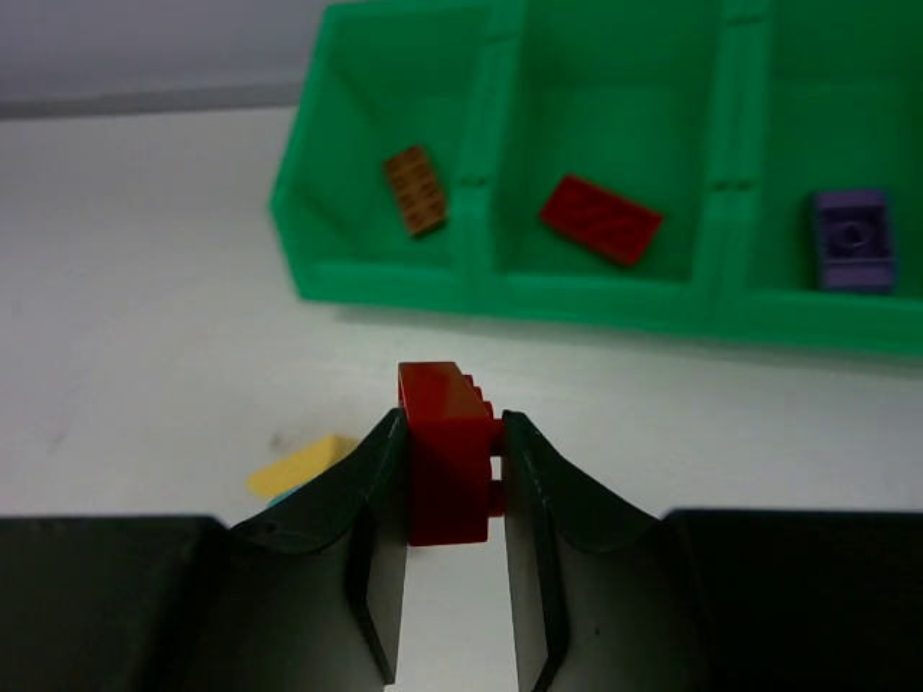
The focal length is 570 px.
which way does the red plastic brick @ [584, 212] need to move to get to the yellow brick @ [306, 464]? left or right? -> Left
If you use the red plastic brick @ [584, 212] as a reference, is the brown lego @ [418, 191] on the left or the right in the photo? -> Left
Does the brown lego @ [418, 191] span less than 1.2 centimetres in width? -> No
Would the red plastic brick @ [584, 212] be too wide for fingers opened to 6 centimetres? -> No
To head to the brown lego @ [418, 191], should the yellow brick @ [306, 464] move down or up in the image? -> Up
To bring the red plastic brick @ [584, 212] over to the yellow brick @ [306, 464], does the robot need to move it down or up in the image? -> Down
